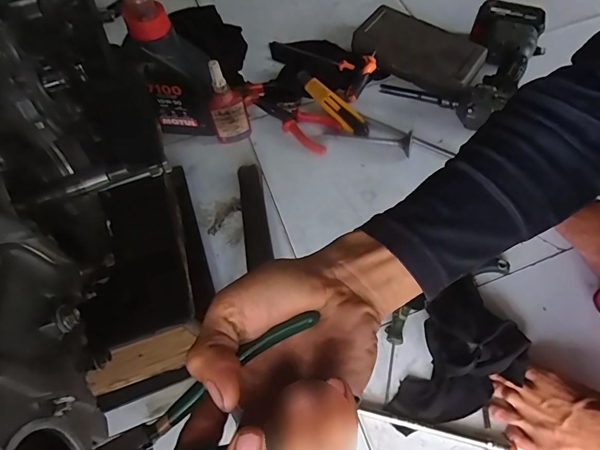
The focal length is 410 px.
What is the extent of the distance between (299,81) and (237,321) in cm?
57.8

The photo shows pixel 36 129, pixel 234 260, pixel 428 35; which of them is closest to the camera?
pixel 36 129

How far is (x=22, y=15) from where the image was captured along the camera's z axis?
0.832 metres

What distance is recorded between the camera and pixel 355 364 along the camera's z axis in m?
0.226

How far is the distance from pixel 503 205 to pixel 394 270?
88mm

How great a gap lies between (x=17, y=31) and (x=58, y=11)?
0.099m

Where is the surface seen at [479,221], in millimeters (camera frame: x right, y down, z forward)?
(119, -2, 265)

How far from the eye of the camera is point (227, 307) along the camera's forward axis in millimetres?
227

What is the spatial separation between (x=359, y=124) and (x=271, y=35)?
0.983 feet

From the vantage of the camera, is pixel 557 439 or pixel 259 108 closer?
pixel 557 439

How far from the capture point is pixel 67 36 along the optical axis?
806 mm

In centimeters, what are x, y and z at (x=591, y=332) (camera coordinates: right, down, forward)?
(37.0, 13.6, 50.2)

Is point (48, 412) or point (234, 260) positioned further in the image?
point (234, 260)

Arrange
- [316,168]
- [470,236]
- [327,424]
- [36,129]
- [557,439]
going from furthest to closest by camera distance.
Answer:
[316,168], [557,439], [36,129], [470,236], [327,424]

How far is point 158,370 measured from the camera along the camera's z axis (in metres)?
0.485

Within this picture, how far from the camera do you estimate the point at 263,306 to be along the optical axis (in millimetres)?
228

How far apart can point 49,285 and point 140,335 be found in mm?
86

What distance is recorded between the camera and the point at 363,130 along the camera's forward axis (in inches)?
25.60

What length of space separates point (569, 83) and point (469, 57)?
1.455 feet

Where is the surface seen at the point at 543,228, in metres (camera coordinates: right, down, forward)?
(0.175, 0.002, 0.283)

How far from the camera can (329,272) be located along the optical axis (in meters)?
0.248

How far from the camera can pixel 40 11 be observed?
0.847 meters
